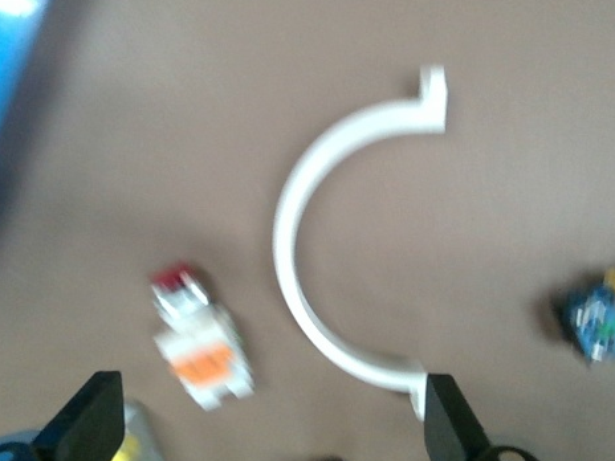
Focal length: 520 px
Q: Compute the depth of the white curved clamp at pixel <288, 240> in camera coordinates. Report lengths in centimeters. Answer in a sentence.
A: The white curved clamp at pixel <288, 240> sits about 28.3 cm away.
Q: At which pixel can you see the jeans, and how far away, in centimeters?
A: I can't spot any jeans.
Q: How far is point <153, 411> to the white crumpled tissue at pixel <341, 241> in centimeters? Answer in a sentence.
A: No white crumpled tissue in view, so I can't say.
